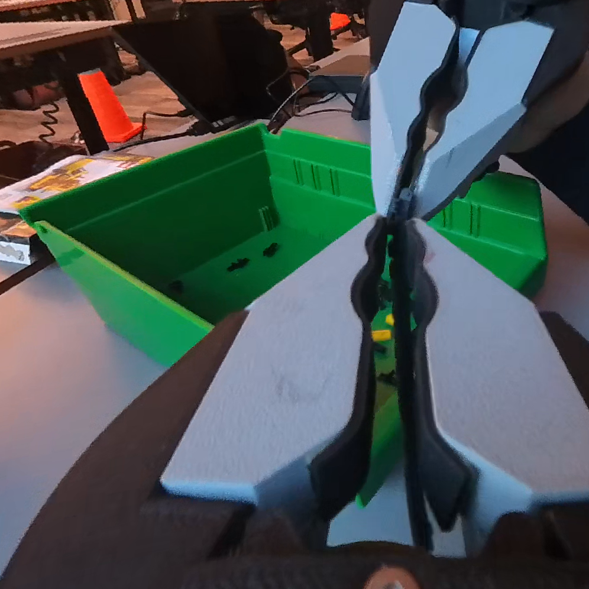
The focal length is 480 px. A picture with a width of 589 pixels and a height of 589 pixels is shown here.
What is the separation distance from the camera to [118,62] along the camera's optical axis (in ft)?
16.539

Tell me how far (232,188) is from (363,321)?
15.22 inches

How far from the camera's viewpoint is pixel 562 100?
8.33 inches

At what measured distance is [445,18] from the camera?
177mm

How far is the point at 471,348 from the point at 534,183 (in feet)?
0.805

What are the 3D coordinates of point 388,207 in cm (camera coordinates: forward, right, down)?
(15.8, 3.3, -3.0)

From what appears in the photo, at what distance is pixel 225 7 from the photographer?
3.076 m

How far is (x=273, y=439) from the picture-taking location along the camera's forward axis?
0.243 ft

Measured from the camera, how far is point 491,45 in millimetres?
166

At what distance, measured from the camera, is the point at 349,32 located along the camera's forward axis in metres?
4.484

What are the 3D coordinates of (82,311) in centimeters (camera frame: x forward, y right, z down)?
(44.2, -16.6, 1.1)

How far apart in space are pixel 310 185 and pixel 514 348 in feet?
1.249

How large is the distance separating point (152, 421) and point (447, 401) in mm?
46

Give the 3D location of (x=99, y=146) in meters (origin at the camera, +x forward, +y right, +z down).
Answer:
(2.406, -0.855, -0.699)

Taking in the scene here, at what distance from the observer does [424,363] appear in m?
0.082

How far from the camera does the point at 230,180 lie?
0.457 meters
